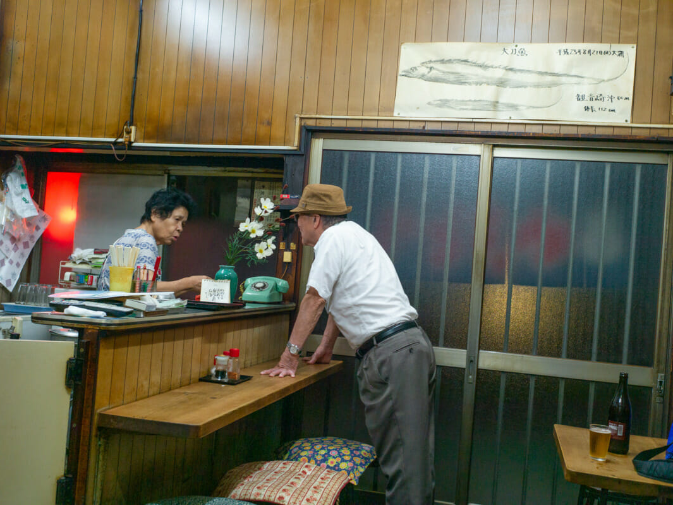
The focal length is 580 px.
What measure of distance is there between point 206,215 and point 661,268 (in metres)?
2.90

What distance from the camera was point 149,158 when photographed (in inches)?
157

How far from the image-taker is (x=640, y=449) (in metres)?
2.17

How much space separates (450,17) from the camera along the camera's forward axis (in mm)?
3464

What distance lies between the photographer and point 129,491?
210cm

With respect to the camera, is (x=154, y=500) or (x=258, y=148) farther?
(x=258, y=148)

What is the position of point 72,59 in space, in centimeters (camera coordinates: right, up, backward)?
(-177, 129, -392)

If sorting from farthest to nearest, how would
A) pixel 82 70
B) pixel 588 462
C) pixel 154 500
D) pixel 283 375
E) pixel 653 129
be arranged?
pixel 82 70
pixel 653 129
pixel 283 375
pixel 154 500
pixel 588 462

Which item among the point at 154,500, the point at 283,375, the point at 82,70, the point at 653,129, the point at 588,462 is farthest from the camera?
the point at 82,70

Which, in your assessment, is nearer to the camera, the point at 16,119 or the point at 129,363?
the point at 129,363

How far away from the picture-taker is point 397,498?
257 cm

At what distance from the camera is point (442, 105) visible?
3.43 meters

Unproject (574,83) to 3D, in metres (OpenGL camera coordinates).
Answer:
(1.36, 0.97, -3.29)

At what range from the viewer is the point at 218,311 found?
2602 mm

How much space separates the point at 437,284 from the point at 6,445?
7.56ft

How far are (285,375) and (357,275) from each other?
1.88 feet

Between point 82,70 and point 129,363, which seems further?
point 82,70

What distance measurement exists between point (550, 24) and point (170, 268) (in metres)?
2.94

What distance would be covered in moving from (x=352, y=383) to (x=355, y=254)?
1105 mm

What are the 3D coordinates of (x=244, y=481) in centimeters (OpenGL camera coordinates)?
(-35, -87, -221)

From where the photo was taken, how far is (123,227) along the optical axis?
417cm

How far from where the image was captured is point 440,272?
11.2ft

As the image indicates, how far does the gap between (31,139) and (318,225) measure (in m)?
2.28
